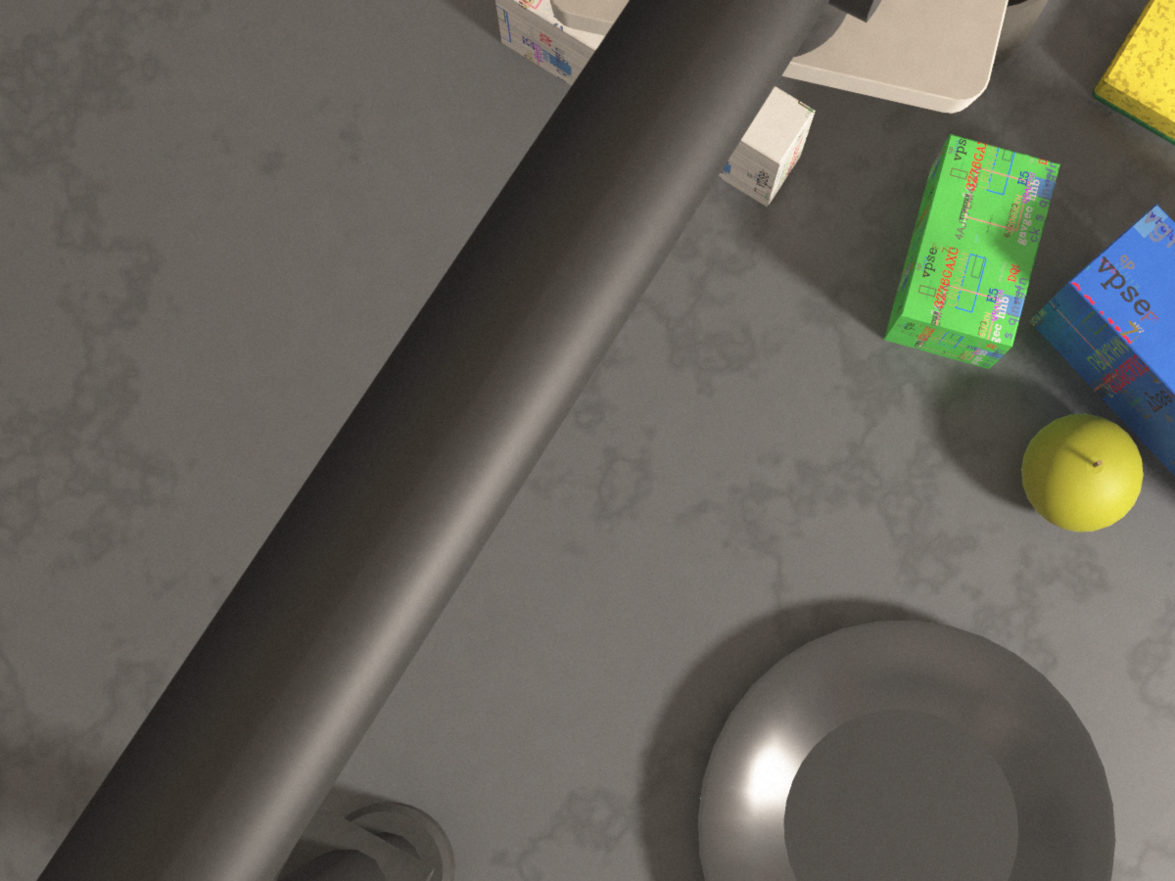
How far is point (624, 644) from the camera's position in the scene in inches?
42.81

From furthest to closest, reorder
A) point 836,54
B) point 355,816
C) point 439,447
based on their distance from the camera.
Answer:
1. point 355,816
2. point 836,54
3. point 439,447

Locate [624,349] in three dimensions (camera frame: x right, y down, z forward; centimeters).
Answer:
(2.0, -5.0, 111.2)

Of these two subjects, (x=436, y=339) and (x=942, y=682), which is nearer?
(x=436, y=339)

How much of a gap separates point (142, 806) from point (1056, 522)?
2.450ft

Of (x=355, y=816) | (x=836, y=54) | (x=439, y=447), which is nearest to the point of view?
(x=439, y=447)

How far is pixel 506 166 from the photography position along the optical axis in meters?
1.13

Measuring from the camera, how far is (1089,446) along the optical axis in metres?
1.04

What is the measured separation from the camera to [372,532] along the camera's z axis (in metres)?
0.41

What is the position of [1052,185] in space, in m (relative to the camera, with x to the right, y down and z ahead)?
(0.244, -0.134, 1.057)

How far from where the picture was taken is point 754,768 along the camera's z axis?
1064 mm

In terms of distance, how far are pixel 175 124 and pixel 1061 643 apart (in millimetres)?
569

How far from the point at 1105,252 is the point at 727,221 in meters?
0.21

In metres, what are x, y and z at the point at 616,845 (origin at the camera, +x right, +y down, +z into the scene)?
(0.015, 0.216, 1.071)

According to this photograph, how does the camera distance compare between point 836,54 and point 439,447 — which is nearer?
point 439,447

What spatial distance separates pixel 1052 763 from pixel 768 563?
183 millimetres

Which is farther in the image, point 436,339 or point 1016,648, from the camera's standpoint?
point 1016,648

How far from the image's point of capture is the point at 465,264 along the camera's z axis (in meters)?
0.44

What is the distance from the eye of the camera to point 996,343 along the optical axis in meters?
1.05

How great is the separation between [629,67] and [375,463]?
0.11m

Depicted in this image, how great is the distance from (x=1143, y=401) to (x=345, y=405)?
0.43m

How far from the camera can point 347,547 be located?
0.41 m

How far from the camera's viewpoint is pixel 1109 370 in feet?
3.48
